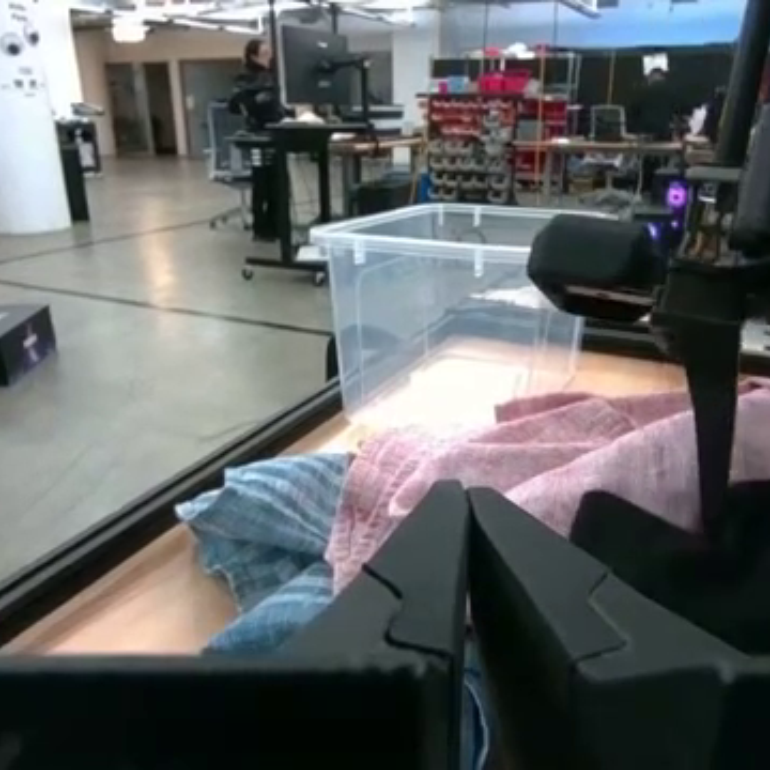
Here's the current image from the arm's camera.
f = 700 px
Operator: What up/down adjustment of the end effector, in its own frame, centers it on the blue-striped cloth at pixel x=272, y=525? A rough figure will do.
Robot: Down by 13 cm.
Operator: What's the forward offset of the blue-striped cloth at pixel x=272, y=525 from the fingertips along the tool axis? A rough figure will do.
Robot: 21 cm.
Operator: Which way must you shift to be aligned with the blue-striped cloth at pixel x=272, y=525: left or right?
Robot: Left.
